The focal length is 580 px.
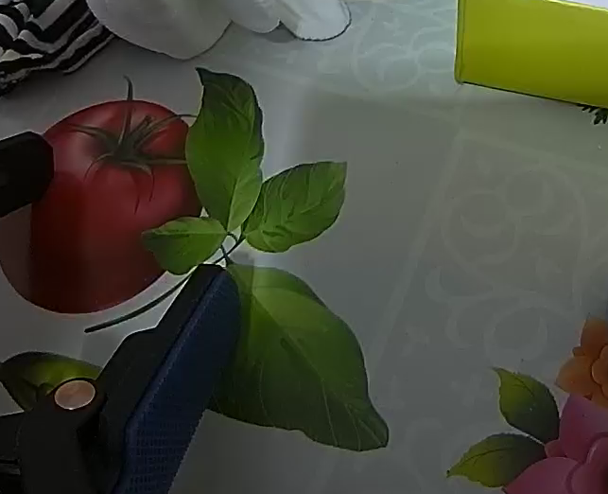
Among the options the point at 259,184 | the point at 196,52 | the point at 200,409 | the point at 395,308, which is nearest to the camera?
the point at 200,409

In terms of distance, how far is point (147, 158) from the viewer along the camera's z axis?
157 mm

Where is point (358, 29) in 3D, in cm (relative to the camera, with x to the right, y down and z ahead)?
(1.6, -6.5, 16.5)

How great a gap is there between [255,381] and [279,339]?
11 mm

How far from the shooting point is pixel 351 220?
137 mm

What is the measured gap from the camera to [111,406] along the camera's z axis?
0.081 metres

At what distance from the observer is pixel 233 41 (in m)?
0.172

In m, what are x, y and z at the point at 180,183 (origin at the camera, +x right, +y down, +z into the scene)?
(-0.033, -0.016, 0.151)

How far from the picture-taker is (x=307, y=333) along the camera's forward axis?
0.126 meters

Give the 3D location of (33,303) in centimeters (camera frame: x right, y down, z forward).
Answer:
(-7.2, 1.8, 14.2)

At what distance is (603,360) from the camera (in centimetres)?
11.0

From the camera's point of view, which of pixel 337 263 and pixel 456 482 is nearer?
pixel 456 482

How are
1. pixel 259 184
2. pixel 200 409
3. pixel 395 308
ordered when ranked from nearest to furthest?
pixel 200 409 < pixel 395 308 < pixel 259 184

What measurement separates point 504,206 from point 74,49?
13.8 centimetres

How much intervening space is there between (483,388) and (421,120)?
0.071 meters

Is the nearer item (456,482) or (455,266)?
(456,482)

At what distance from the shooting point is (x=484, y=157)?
13.7 centimetres

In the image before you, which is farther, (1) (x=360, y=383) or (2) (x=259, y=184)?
(2) (x=259, y=184)

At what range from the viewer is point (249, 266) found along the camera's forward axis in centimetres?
13.6

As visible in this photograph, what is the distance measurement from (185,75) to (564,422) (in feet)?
0.455

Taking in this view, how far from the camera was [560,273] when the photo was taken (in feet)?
0.395

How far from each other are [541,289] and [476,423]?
0.033m
